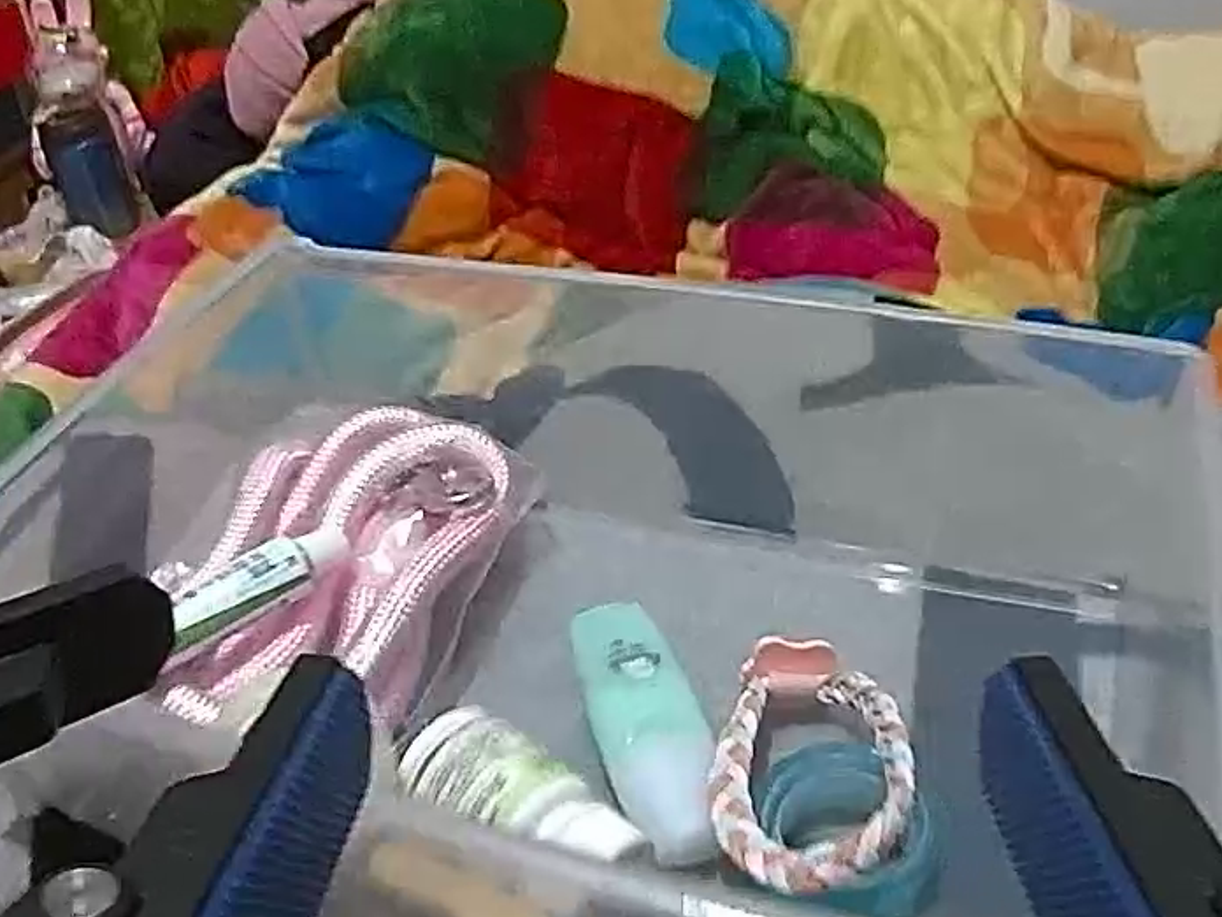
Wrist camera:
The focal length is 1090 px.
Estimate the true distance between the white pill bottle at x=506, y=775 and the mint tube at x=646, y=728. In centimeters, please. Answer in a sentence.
Between the white pill bottle and the mint tube, the distance is 4 centimeters.
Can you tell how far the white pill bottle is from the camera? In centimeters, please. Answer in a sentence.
Seen from the camera, the white pill bottle lies at a depth of 20 centimeters.
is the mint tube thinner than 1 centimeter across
No.
